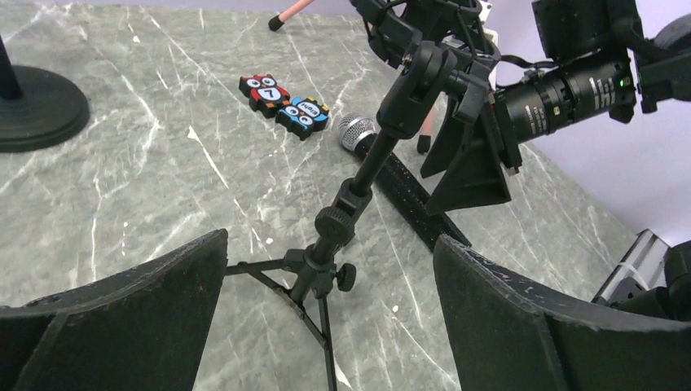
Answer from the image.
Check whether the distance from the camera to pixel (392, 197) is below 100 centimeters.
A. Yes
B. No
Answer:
A.
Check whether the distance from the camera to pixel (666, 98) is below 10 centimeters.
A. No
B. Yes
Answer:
A.
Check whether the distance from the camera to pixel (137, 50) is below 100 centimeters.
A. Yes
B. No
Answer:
A.
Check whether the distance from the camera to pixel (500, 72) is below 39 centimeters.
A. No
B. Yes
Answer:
A.
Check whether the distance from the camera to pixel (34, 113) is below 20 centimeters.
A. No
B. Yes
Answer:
A.
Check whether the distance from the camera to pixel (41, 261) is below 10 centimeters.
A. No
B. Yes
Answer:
A.
